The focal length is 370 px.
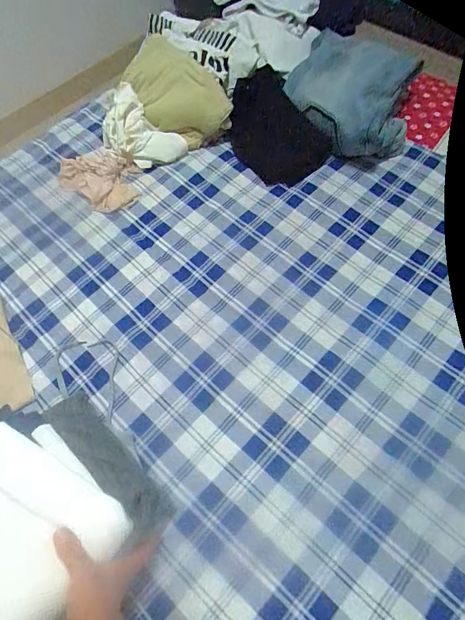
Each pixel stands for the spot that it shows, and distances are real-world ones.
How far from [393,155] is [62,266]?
758 millimetres

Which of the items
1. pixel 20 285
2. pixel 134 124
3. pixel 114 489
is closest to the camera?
pixel 114 489

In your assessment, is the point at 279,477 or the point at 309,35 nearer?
the point at 279,477

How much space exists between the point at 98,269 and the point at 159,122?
417mm

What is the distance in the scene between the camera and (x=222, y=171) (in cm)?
86.1

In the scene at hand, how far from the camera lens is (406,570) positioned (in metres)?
0.517

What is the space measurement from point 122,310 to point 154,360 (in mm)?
122

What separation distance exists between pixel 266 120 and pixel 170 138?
0.725 ft

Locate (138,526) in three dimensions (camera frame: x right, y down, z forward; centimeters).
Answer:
(-12.0, 27.7, 48.0)

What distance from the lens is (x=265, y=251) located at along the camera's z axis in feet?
2.473

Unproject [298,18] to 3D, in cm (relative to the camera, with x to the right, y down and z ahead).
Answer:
(15.5, -68.4, 88.0)

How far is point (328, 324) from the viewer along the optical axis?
26.68 inches

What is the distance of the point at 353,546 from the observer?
0.535 meters

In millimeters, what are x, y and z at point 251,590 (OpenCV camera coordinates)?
(26, 383, 513)

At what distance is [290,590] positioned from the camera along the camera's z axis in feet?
1.684

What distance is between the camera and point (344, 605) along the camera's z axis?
50.5 centimetres

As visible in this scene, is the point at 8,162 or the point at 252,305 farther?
the point at 8,162

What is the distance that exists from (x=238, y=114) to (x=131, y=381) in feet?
2.049

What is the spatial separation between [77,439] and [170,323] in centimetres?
25.2

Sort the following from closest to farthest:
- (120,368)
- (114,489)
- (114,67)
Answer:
(114,489), (120,368), (114,67)

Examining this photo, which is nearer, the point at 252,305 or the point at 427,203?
the point at 252,305

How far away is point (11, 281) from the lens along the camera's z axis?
747 mm

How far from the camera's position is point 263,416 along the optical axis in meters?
0.615
